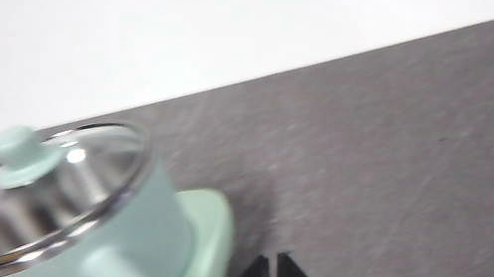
### Which horizontal direction must the lid at pixel (45, 186) itself travel to be centred in the picture? Format: JSON
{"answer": "right"}

### Should the gripper translate right or left in the image frame to increase separation from the steamer at pixel (84, 264)? Format: JSON
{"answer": "right"}

### For reaching the steamer at pixel (84, 264), does the lid at pixel (45, 186) go up or down in the picture? Format: JSON
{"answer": "down"}

### If the gripper were moved 70 mm forward, would its fingertips pass beyond the steamer at pixel (84, 264)? Format: JSON
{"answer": false}

